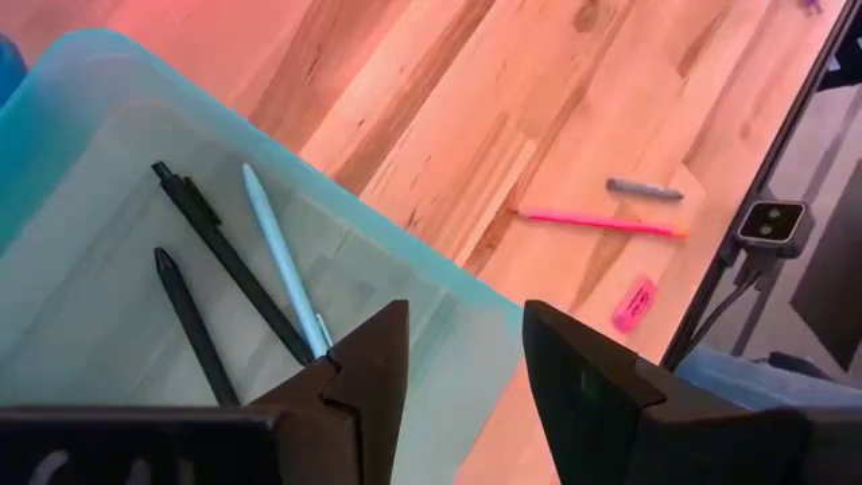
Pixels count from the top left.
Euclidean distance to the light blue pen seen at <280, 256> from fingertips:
17.6 cm.
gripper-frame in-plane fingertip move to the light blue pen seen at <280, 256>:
Left: 10.0 cm / down: 3.7 cm.
